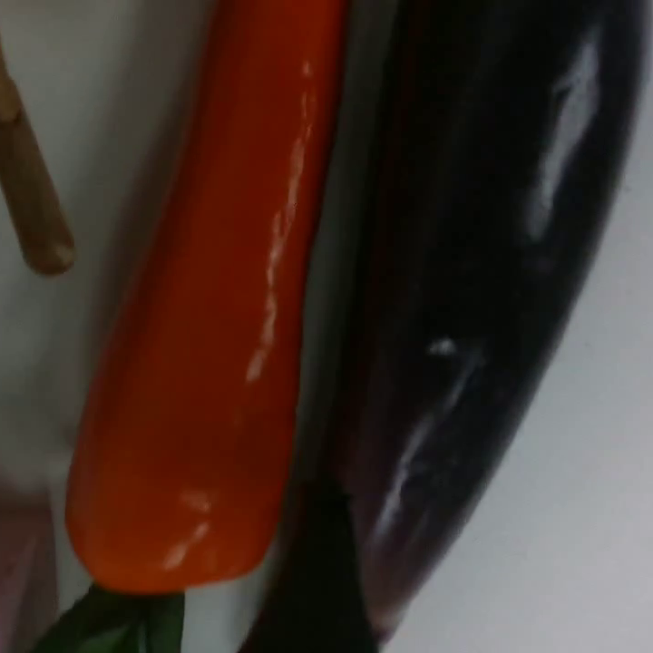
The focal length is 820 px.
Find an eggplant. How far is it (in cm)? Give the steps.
Location: (470, 272)
Edge pixels: (354, 304), (554, 353)
Apparent size = sqrt((554 - 354)^2 + (353 - 304)^2) = 206 px
Real size ≈ 3.6 cm
Distance from the camera = focal length * real size / apparent size = 820 * 3.6 / 206 = 14.3 cm
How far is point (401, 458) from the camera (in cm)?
14.6
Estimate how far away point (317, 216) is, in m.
0.150
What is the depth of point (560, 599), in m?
0.177
